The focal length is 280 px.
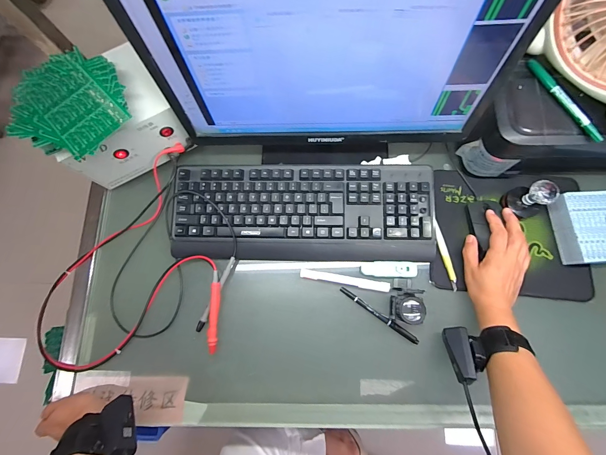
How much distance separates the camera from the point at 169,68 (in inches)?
13.45

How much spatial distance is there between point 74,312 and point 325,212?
457mm

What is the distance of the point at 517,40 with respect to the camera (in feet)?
0.989

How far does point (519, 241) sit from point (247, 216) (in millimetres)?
418

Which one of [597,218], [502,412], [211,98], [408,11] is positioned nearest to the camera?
[408,11]

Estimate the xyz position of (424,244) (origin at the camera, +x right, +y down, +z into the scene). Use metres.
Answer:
(0.194, 0.026, 0.451)

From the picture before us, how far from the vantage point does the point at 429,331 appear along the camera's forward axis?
437 mm

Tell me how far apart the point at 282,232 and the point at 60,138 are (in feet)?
1.047

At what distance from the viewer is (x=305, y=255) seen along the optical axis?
47.0 centimetres

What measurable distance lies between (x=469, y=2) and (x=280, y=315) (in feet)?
1.473

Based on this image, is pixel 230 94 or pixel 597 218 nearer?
pixel 230 94

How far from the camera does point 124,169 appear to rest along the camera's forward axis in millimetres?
482

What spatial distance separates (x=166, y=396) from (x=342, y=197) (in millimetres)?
418

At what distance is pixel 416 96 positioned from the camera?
37.5 cm

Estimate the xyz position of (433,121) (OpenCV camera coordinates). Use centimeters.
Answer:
(18.8, -15.3, 40.9)

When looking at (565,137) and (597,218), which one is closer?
(565,137)

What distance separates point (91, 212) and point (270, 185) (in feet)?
1.114

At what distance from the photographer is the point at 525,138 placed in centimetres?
38.8

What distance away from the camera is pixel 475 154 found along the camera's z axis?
45.0cm

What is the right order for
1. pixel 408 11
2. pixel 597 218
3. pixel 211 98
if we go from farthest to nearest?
pixel 597 218 → pixel 211 98 → pixel 408 11

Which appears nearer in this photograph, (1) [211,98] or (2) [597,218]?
(1) [211,98]

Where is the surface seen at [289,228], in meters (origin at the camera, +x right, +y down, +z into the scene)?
(-0.022, 0.002, 0.459)

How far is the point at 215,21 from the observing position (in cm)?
29.2
